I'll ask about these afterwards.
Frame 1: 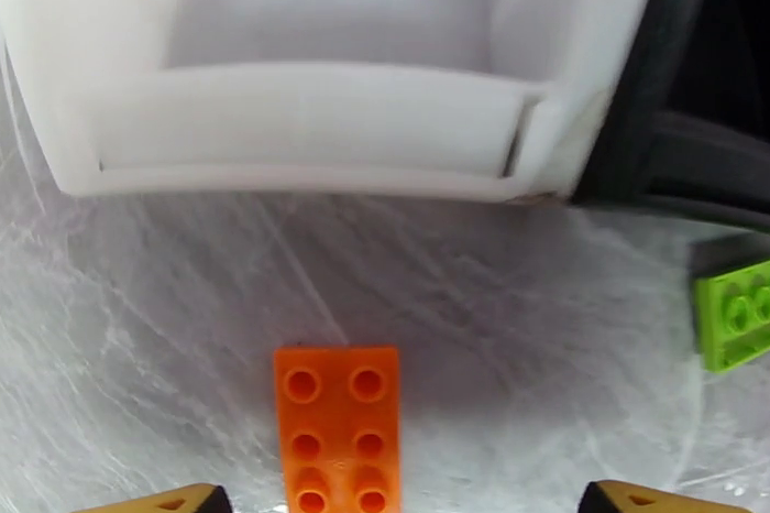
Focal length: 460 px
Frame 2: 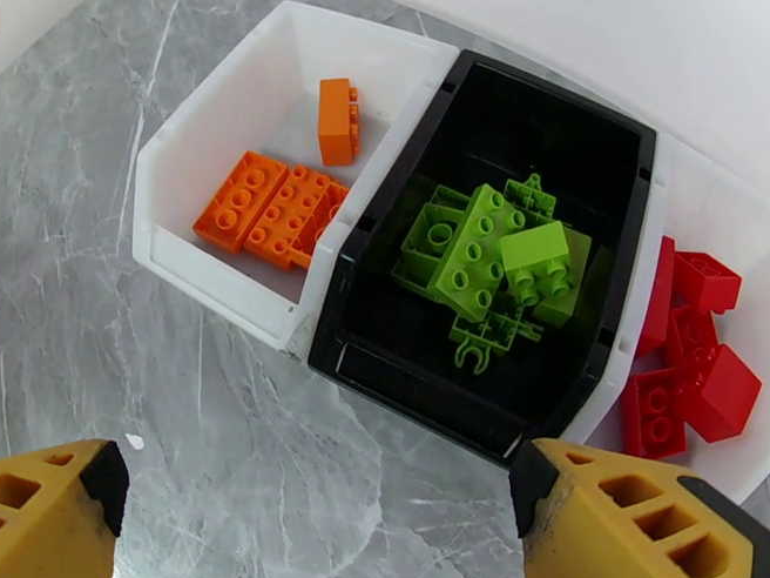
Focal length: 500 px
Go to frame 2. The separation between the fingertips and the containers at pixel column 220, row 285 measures 17 cm.
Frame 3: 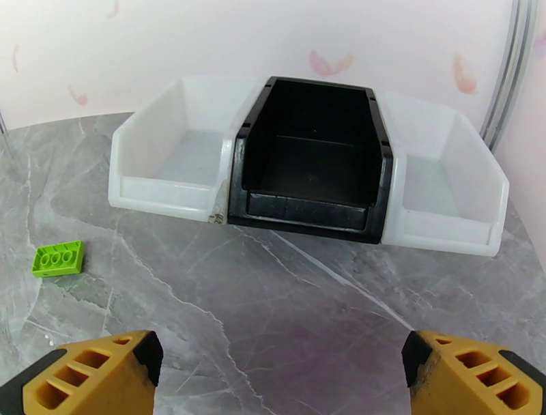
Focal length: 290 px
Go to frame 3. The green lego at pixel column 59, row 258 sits 24 cm from the gripper's fingertips.
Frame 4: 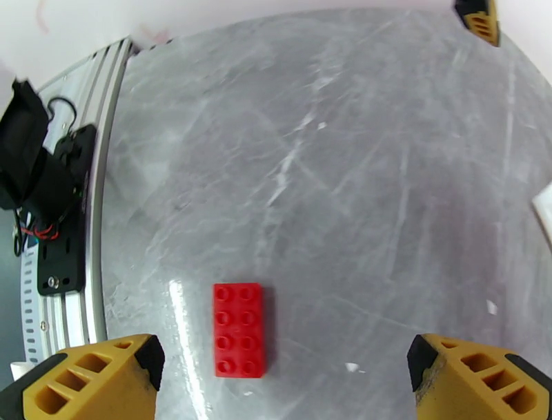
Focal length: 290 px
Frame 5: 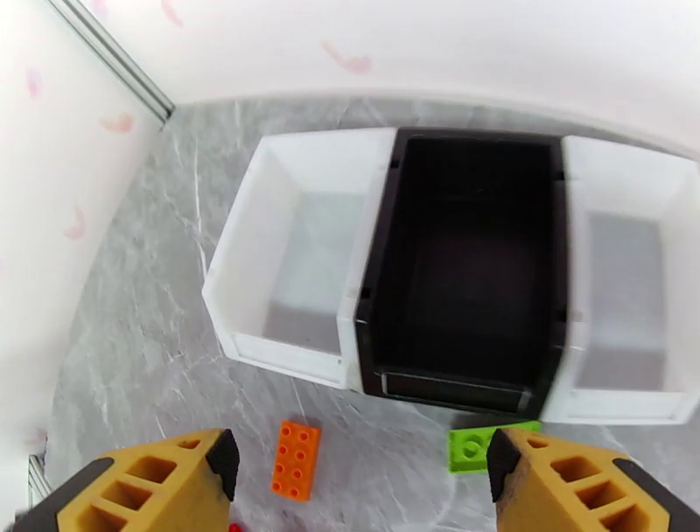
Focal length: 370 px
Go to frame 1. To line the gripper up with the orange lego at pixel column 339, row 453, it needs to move 2 cm left.
